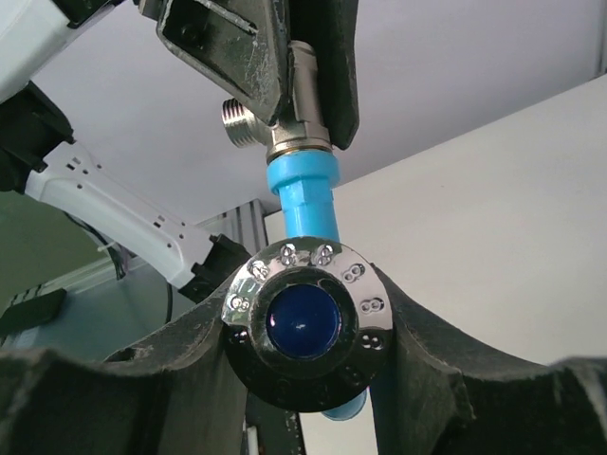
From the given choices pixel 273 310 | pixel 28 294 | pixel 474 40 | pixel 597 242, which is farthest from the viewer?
pixel 28 294

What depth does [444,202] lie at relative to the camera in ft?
2.080

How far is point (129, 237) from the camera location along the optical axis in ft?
1.496

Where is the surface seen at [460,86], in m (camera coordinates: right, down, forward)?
(0.296, -0.265, 0.758)

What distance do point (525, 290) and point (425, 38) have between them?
46.1 centimetres

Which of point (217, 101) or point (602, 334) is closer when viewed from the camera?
point (602, 334)

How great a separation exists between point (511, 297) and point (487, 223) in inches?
5.20

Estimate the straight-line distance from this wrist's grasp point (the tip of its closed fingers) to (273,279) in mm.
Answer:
49

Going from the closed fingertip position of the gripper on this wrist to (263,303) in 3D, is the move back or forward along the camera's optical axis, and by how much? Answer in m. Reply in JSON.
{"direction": "back", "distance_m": 0.052}

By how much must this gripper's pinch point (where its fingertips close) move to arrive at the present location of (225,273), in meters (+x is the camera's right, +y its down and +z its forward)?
(-0.094, 0.037, 0.334)

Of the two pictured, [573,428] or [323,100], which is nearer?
[573,428]

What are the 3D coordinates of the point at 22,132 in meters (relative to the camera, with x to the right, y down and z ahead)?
(-0.275, -0.093, 0.404)

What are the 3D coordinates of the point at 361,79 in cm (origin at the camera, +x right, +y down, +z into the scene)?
(10.4, -26.4, 72.2)

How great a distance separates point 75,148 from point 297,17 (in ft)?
1.185

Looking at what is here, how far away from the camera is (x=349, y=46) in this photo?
0.159m

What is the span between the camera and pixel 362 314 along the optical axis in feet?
0.319

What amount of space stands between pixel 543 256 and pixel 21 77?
1.908 feet

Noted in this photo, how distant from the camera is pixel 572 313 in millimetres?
433

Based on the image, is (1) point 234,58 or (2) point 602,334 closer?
(1) point 234,58

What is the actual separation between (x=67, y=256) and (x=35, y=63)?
2.675 feet

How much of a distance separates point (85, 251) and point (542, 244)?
3.062 ft

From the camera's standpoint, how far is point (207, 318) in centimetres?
10.0

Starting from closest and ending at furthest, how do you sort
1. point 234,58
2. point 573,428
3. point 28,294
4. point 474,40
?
point 573,428 → point 234,58 → point 474,40 → point 28,294

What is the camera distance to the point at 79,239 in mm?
992

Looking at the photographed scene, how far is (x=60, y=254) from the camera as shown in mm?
1055

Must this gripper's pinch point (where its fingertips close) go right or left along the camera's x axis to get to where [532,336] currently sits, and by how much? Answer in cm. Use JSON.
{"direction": "right", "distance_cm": 24.4}

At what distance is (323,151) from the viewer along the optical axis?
148mm
